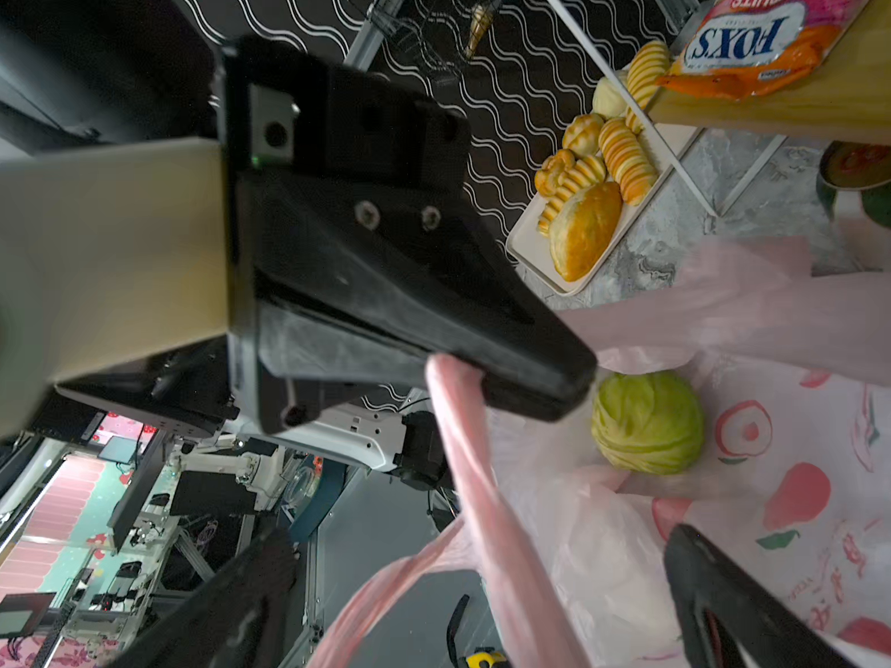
### Where should a robot be, left or right of the can at x=890, y=193, to pull it away from the side edge of the picture it's nearest?
left

### Splitting the photo down the middle, which half would be wrong to throw away if the cabbage at x=646, y=410 is needed, left or right?
right

### If this picture were rotated 90 degrees clockwise, which of the cabbage at x=646, y=410 or the can at x=890, y=193 would be further left?
the cabbage

